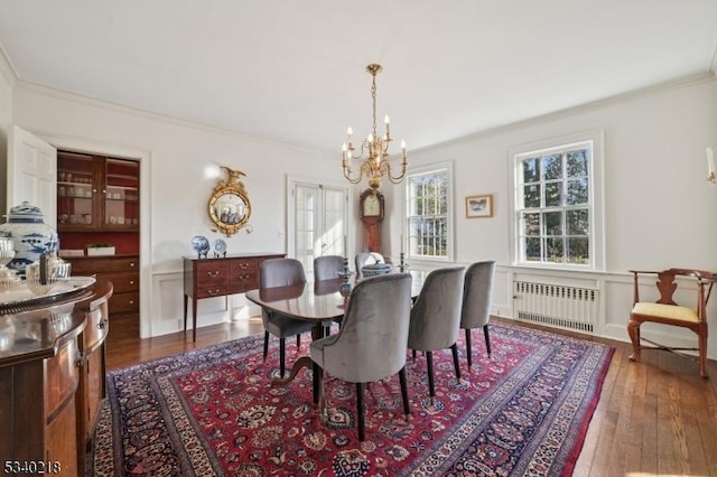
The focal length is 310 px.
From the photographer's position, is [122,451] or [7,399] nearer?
[7,399]

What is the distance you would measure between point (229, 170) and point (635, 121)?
467 centimetres

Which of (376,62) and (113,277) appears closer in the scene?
(376,62)

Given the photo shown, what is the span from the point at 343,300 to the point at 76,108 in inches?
134

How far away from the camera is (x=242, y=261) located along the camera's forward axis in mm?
3834

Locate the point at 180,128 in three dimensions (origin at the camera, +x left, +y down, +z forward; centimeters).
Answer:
(217, -135, 377)

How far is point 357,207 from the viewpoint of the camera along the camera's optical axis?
5.76 meters

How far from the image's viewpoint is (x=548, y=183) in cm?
384

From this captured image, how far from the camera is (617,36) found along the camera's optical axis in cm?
219

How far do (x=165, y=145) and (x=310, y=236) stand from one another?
2.33 m

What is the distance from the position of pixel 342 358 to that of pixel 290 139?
3.65 m

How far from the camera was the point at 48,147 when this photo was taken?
2896 mm

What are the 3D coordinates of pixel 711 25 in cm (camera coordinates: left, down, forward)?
(-241, -146, 211)

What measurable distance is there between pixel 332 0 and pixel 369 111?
67.8 inches

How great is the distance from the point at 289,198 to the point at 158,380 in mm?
2936

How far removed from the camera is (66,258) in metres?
3.98

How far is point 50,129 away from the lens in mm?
2996

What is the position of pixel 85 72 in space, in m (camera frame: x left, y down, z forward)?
(2.36, -1.44, 2.67)

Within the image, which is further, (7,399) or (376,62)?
(376,62)

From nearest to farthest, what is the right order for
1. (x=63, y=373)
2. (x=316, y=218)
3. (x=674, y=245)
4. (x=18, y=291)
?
(x=63, y=373) < (x=18, y=291) < (x=674, y=245) < (x=316, y=218)

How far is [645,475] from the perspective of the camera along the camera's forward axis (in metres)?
1.49

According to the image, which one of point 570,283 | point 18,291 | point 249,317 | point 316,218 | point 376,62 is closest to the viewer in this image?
point 18,291

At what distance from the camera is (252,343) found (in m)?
3.26
